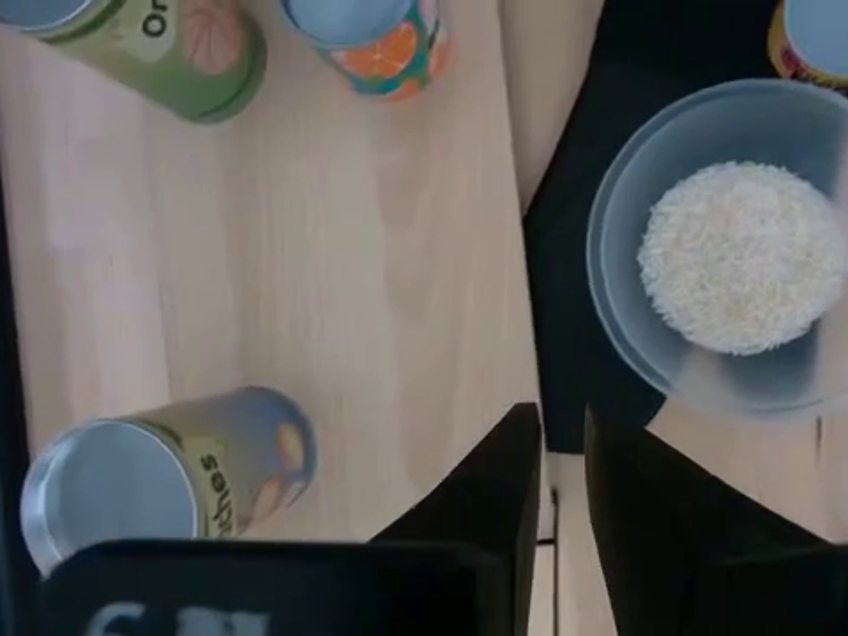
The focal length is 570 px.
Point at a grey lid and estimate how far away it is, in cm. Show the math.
Pixel: (108, 492)
Edges: (21, 508), (184, 470)
Size in the image = √((184 - 21)² + (508 - 470)²) = 167 px
True size ≈ 5.6 cm
Depth = focal length × true size / size in the image = 570 × 5.6 / 167 = 19.1 cm
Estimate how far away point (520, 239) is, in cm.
28.7
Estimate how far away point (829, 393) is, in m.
0.26
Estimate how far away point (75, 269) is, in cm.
36.0
